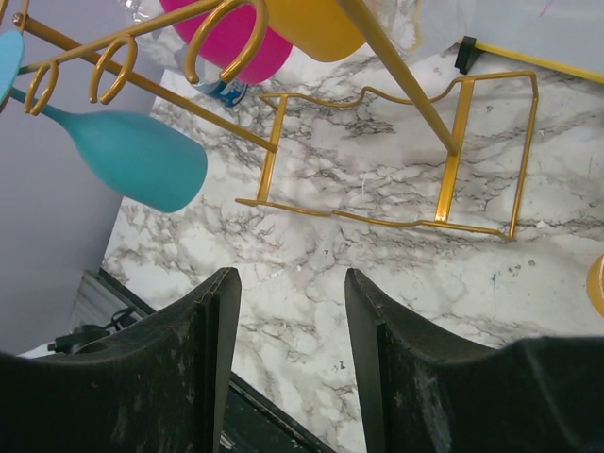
Would you need to subtract from the curled hook at x=125, y=40's x-coordinate to reach the centre's x?
no
Say the curled hook at x=125, y=40 is blown leftward. Does it drift toward the edge or the middle of the image?
the edge
